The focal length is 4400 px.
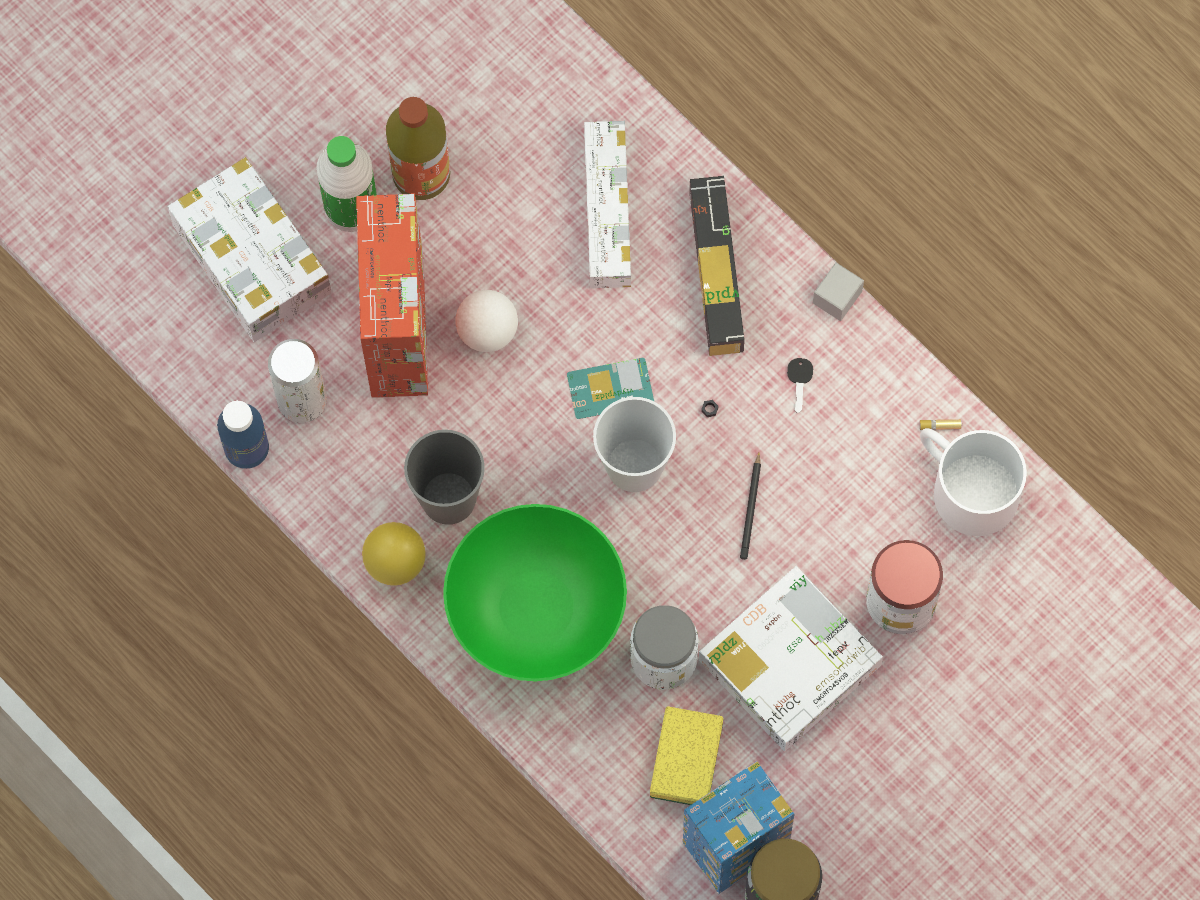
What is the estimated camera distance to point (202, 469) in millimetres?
5483

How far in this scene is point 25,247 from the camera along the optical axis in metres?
4.76

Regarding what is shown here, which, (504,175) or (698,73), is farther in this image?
(698,73)

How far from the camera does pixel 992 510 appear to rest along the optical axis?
4.58 m

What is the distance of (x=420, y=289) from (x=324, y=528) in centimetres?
27.8

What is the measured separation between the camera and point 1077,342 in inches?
217.45

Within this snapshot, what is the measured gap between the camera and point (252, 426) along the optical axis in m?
4.60

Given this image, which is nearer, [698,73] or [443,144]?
[443,144]

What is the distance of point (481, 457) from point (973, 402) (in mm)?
541

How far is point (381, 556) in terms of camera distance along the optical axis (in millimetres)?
4592

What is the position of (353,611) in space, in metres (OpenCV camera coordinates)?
(-0.304, 0.199, 5.429)

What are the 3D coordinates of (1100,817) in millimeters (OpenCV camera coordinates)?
(520, 381, 4570)

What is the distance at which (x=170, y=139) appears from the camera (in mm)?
4797

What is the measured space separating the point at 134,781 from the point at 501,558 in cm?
91.0

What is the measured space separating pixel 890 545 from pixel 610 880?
3.069 feet

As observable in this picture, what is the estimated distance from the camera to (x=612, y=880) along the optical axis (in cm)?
532.8
